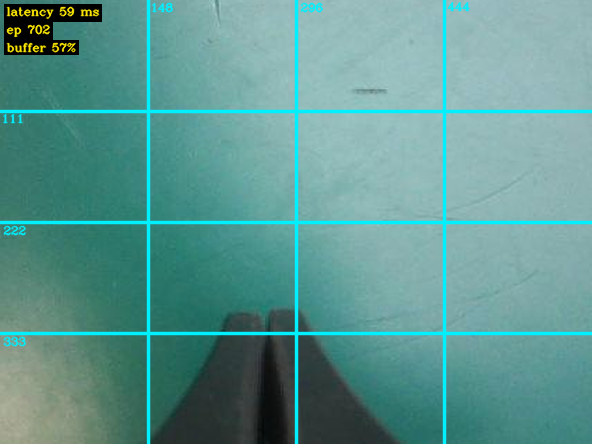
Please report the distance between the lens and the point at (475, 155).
Depth: 7.5 inches.
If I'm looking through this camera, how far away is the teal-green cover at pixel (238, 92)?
Around 7.5 inches.
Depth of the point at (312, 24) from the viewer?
The point at (312, 24) sits about 7.5 inches away.
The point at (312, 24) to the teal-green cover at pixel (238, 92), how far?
My estimate is 1.1 inches.
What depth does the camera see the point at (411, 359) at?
The point at (411, 359) sits about 7.3 inches away.
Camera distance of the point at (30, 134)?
The camera is 7.4 inches from the point at (30, 134).
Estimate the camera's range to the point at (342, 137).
Estimated at 7.5 inches.
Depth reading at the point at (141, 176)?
I'd say 7.4 inches.
